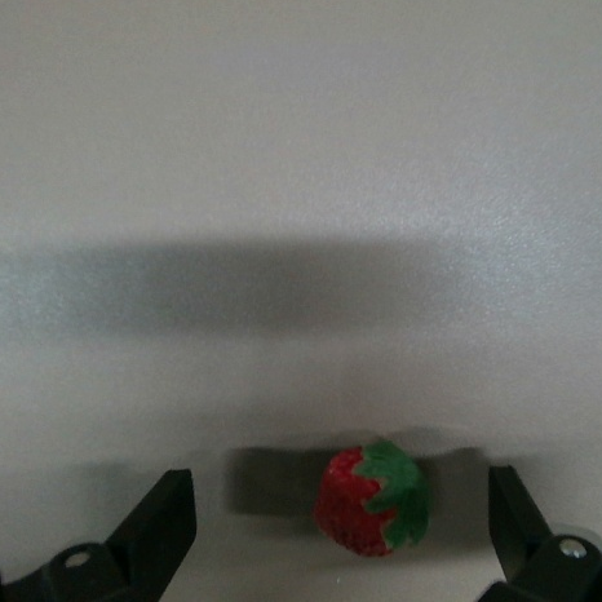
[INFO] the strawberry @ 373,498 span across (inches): 1.3
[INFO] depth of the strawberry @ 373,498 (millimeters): 141
